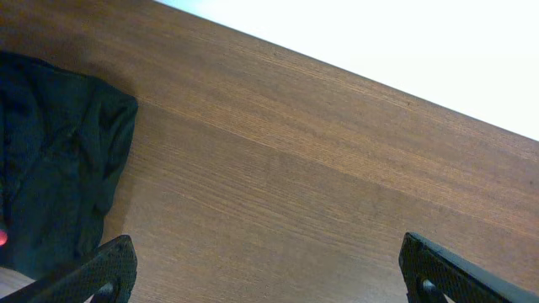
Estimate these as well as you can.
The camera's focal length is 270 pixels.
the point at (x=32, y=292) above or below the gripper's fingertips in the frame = below
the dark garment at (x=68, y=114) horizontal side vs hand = left
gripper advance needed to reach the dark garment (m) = 0.208
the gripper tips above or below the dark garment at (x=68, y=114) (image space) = below
